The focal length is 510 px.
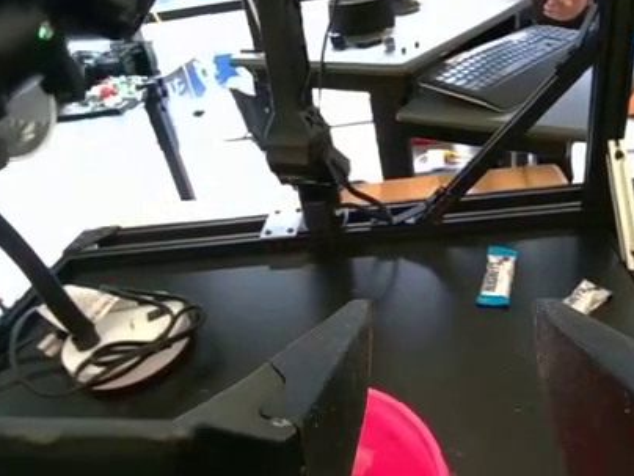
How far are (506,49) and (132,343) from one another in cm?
84.4

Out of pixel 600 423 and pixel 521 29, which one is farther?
pixel 521 29

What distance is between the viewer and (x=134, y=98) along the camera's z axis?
76.51 inches

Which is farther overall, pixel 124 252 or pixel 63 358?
pixel 124 252

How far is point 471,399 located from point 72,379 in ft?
1.321

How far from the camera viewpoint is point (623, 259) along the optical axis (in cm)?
53.1

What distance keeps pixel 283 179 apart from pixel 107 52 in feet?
6.193

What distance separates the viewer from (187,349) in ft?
1.860

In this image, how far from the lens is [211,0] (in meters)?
3.265

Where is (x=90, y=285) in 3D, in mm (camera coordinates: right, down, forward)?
(-295, 62, 717)

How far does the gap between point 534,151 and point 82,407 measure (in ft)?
2.101

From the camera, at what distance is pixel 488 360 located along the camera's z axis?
0.462 meters

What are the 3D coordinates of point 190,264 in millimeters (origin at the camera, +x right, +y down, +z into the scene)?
(-166, 36, 713)

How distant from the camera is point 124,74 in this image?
2.141 metres

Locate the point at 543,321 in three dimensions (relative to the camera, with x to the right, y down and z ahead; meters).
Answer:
(0.043, 0.016, 0.092)

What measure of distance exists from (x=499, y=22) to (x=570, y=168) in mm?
492

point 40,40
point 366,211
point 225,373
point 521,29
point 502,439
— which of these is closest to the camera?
point 40,40

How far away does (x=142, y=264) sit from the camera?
73.7 cm

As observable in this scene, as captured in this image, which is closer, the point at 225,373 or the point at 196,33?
the point at 225,373

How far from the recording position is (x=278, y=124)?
0.590 m

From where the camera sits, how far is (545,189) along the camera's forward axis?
65.0cm

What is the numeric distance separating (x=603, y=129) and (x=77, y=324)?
60.5 centimetres

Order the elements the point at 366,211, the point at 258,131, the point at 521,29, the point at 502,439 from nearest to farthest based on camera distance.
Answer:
the point at 502,439 → the point at 366,211 → the point at 521,29 → the point at 258,131
